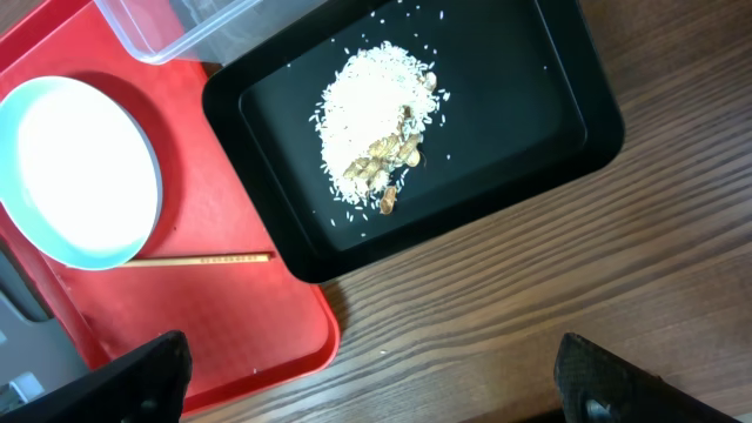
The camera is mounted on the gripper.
1. How far apart sideways are the gripper tips and the black tray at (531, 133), and in what direction?
A: right 0.122 m
B: left 0.122 m
A: right 0.122 m
2. Seen from my wrist camera, is the black tray above or below my line, and how far (metres)?
Up 0.004 m
3. What distance along the pointing axis separates the jaws from the black tray?
A: 0.560 m
B: 0.352 m
C: 0.891 m
D: 0.221 m
D: 0.221 m
